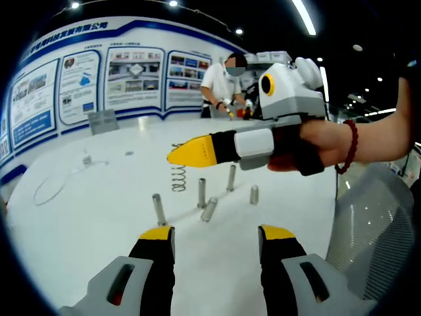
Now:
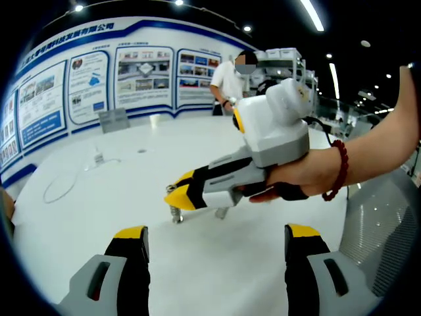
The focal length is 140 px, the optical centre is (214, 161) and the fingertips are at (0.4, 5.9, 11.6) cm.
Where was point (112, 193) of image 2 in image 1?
[101, 196]
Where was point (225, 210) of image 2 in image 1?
[211, 212]
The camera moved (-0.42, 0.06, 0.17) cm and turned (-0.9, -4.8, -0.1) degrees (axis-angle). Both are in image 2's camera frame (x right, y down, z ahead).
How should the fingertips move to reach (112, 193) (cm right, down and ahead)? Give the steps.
In image 1: (101, 196)
Lens distortion: too large to triangulate
Depth ≈ 24.6 cm
Right of the camera ≈ -22.7 cm
Down from the camera ≈ 7.3 cm
Offset = (right, down, depth) − fingertips = (-22.7, 7.3, 24.6) − (0.4, 5.9, 11.6) = (-23.1, 1.4, 13.0) cm
Between the fingers? no
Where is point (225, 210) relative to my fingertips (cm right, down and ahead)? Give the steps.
In image 1: (211, 212)
Lens distortion: small
Corrected for the turn = (211, 212) rotated by (0.9, 4.8, 0.1) degrees = (223, 210)
Shift in x = 223 − 225 = -2 px, too small to triangulate
Depth ≈ 22.6 cm
Right of the camera ≈ 1.9 cm
Down from the camera ≈ 8.4 cm
Offset = (right, down, depth) − fingertips = (1.9, 8.4, 22.6) − (0.4, 5.9, 11.6) = (1.5, 2.5, 11.0) cm
Between the fingers? no
